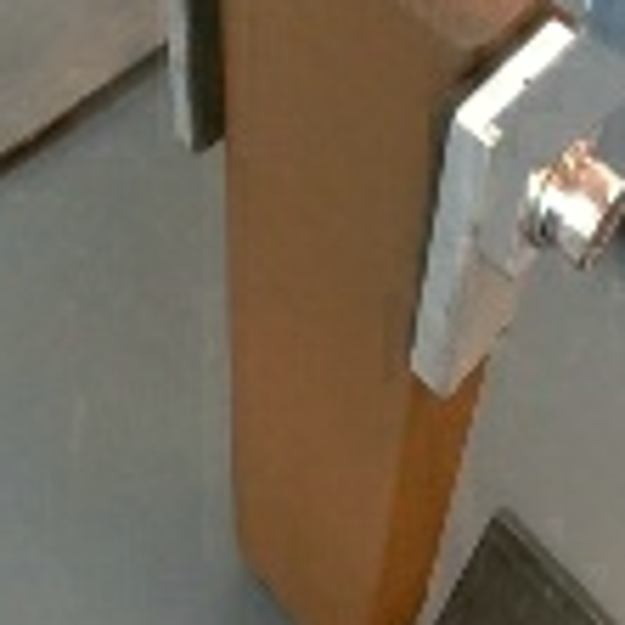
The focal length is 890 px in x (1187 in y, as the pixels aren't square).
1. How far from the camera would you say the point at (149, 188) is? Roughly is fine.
About 13 inches
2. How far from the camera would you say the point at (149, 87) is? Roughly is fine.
About 14 inches
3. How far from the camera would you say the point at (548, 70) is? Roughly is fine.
About 4 inches
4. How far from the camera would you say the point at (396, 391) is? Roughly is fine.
About 6 inches
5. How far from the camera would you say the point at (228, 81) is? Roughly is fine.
About 6 inches
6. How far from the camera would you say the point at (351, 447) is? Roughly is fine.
About 7 inches
